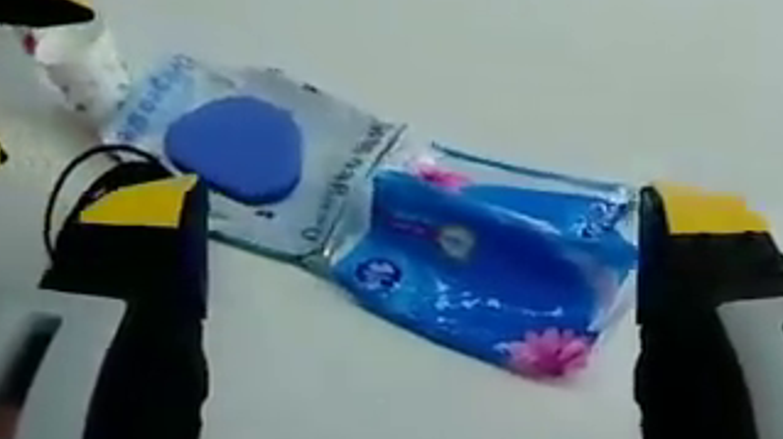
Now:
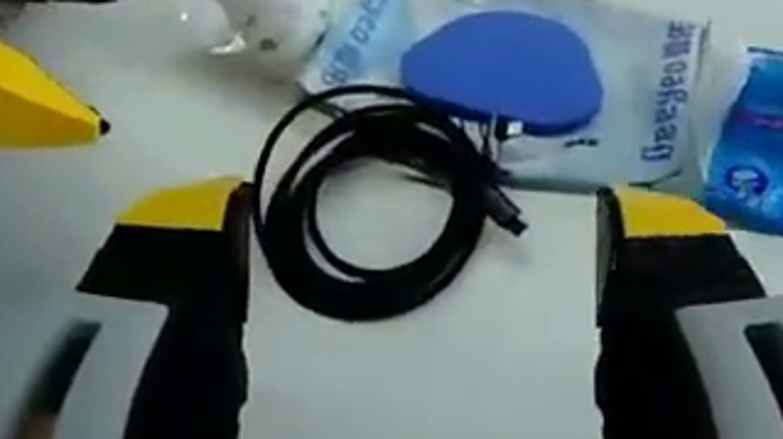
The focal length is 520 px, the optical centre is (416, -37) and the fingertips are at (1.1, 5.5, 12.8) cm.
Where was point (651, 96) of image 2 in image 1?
[327, 186]
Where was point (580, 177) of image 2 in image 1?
[257, 241]
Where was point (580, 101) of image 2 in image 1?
[276, 180]
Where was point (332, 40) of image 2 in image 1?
[127, 108]
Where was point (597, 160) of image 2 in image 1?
[271, 230]
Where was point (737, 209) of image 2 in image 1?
[365, 296]
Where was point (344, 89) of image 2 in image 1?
[123, 146]
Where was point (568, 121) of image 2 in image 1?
[261, 195]
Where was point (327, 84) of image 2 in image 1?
[118, 141]
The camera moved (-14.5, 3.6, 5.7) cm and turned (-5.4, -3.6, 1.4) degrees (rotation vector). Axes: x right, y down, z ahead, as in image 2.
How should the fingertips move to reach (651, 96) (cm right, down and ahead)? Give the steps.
Same point in image 1: (327, 186)
Lens distortion: too large to triangulate
Depth: about 23.1 cm
Right of the camera: about 11.5 cm
Down from the camera: about 6.5 cm
Offset = (right, down, depth) - fingertips = (11.5, 6.5, 23.1) - (1.1, 5.5, 12.8) = (10.4, 1.0, 10.3) cm
Between the fingers? no
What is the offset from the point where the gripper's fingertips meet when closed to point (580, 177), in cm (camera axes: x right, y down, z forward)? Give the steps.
Same point in image 1: (257, 241)
Lens distortion: too large to triangulate
Depth: about 21.1 cm
Right of the camera: about 7.3 cm
Down from the camera: about 9.6 cm
Offset = (right, down, depth) - fingertips = (7.3, 9.6, 21.1) - (1.1, 5.5, 12.8) = (6.2, 4.1, 8.3) cm
Between the fingers? no
